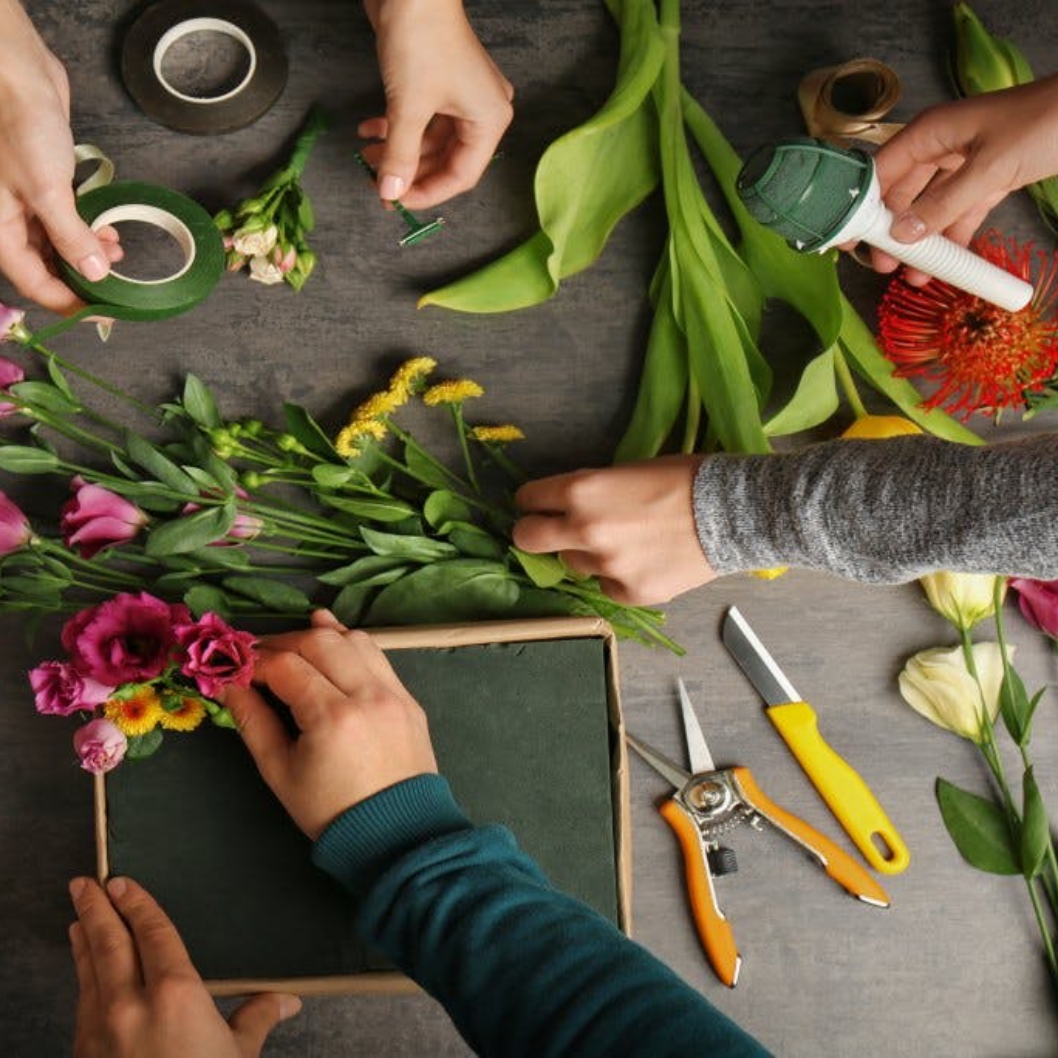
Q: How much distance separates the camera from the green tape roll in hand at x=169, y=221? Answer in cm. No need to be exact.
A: 77 cm
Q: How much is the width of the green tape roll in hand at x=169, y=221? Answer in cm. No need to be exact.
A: 10 cm
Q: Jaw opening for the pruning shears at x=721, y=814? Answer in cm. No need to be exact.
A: 7 cm
